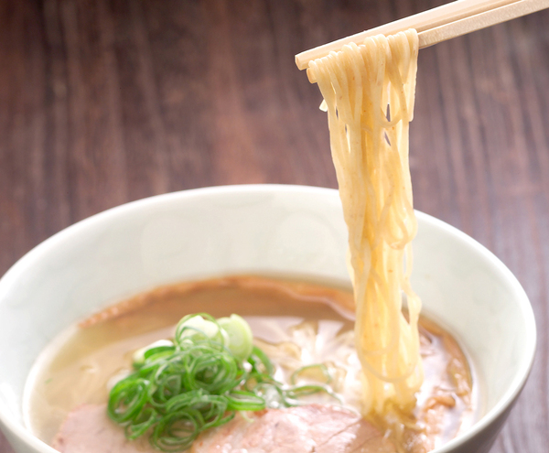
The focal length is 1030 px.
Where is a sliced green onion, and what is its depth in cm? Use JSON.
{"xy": [238, 336], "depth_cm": 38.6}
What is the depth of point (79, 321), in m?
0.414
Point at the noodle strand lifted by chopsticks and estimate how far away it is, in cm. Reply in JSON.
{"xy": [378, 203], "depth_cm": 35.8}
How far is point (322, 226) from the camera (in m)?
0.430
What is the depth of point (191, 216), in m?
0.431
